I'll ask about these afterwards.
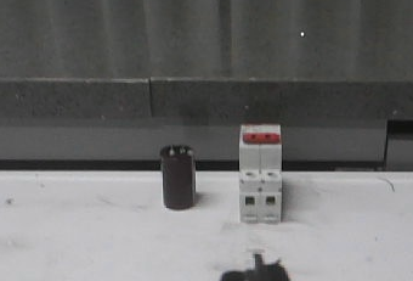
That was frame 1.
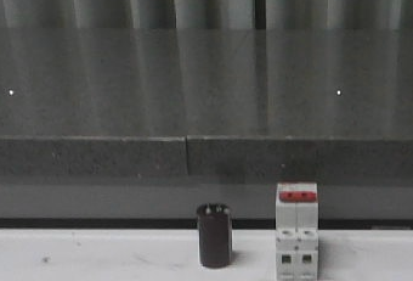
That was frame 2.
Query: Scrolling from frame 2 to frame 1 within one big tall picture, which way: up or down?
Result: down
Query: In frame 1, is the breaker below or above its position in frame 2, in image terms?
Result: above
